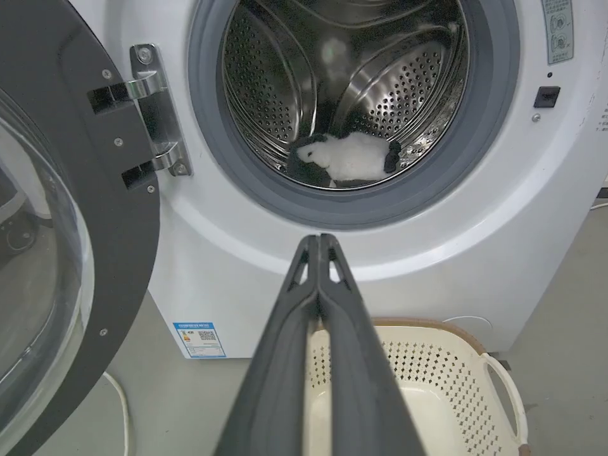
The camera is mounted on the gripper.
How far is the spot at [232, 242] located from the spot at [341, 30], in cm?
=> 46.7 centimeters
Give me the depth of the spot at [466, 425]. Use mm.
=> 465 millimeters
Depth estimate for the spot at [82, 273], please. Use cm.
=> 24.4 centimeters
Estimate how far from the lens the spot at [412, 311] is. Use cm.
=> 49.5 centimeters
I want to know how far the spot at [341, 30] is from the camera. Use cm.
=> 58.9 centimeters
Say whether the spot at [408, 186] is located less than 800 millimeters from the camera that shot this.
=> Yes
